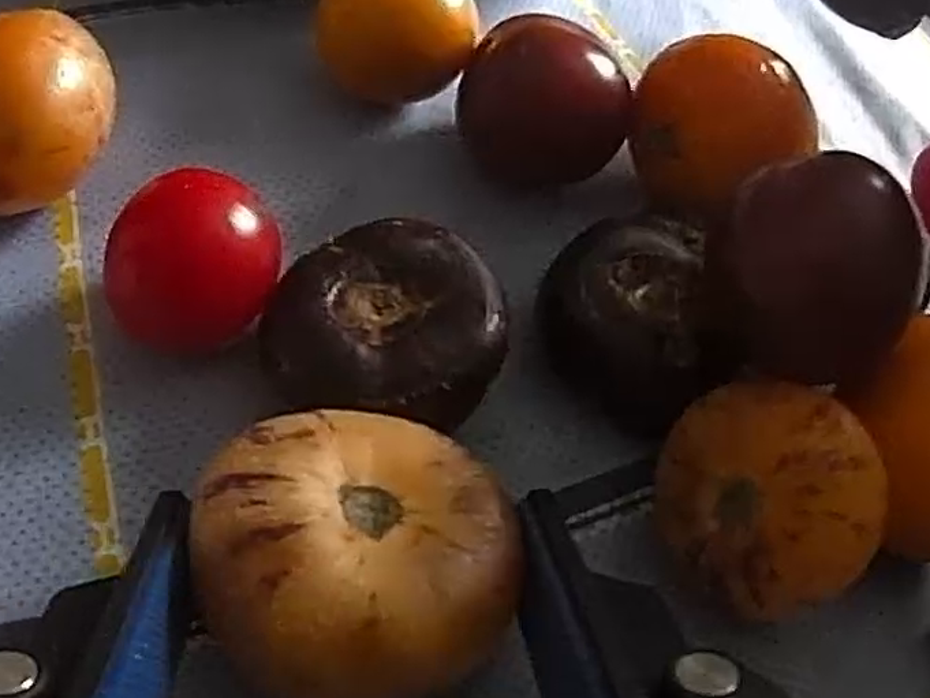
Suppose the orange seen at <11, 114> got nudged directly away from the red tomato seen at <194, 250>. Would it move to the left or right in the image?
Left
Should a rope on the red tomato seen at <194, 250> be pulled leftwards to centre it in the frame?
No
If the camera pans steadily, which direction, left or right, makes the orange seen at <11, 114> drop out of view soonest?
Right
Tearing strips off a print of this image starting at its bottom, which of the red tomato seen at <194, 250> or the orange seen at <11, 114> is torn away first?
The red tomato
